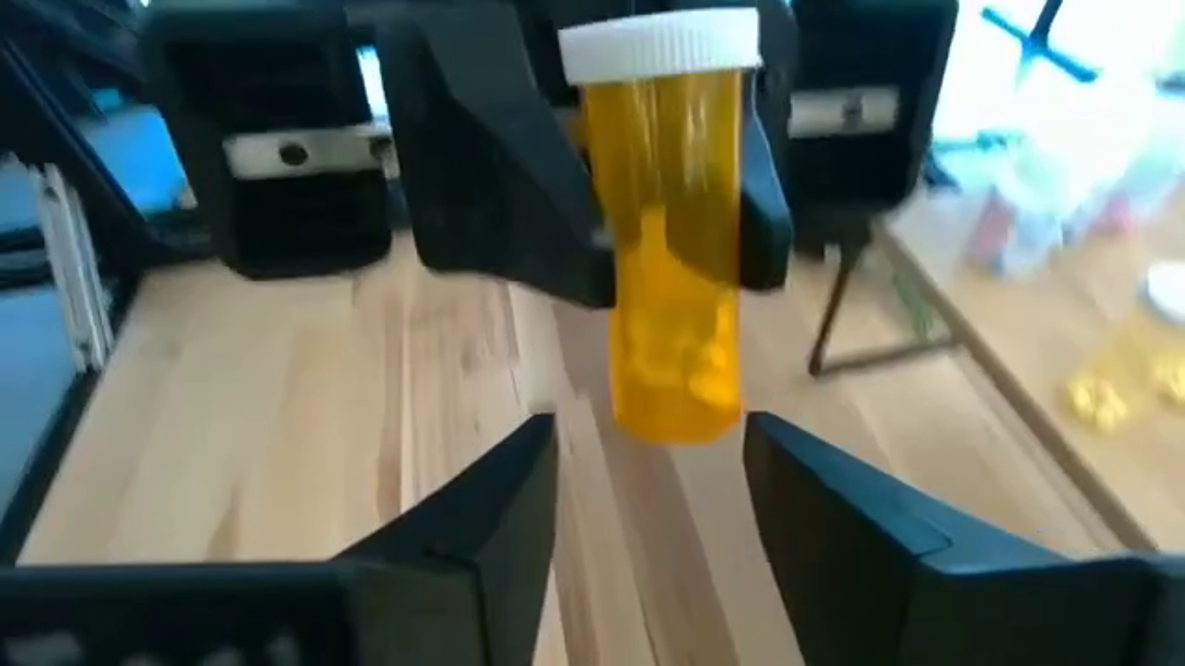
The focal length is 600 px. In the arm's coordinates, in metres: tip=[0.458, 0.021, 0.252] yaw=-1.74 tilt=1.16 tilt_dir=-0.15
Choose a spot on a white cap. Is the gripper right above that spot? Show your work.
White cap: pixel (693, 39)
Where the gripper would land: (663, 435)
Gap right in the image ≈ 0.004 m
Gap up in the image ≈ 0.015 m
Image right, in the arm's axes = (cos(yaw), sin(yaw)) = (cos(-1.74), sin(-1.74)) = (-0.168, -0.986)
Image up, in the arm's axes = (-sin(yaw), cos(yaw)) = (0.986, -0.168)
Move = gap right × image right + gap up × image up = 0.004 × (-0.168, -0.986) + 0.015 × (0.986, -0.168) = (0.014, -0.006) m
Target = tip + move = (0.458, 0.021) + (0.014, -0.006) = (0.472, 0.015) m
Length of the move = √(0.014² + (-0.006)²) = 0.015 m
Lined up (within 0.02 m)? 0.015 < 0.02, so yes
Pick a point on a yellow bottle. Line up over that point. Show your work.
Yellow bottle: pixel (656, 65)
Where the gripper would land: (663, 435)
Gap right in the image ≈ -0.001 m
Gap up in the image ≈ 0.013 m
Image right, in the arm's axes = (cos(yaw), sin(yaw)) = (cos(-1.74), sin(-1.74)) = (-0.168, -0.986)
Image up, in the arm's axes = (-sin(yaw), cos(yaw)) = (0.986, -0.168)
Move = gap right × image right + gap up × image up = -0.001 × (-0.168, -0.986) + 0.013 × (0.986, -0.168) = (0.013, -0.001) m
Target = tip + move = (0.458, 0.021) + (0.013, -0.001) = (0.471, 0.020) m
Length of the move = √(0.013² + (-0.001)²) = 0.013 m
Lined up before moving (within 0.02 m)? 0.013 < 0.02, so yes
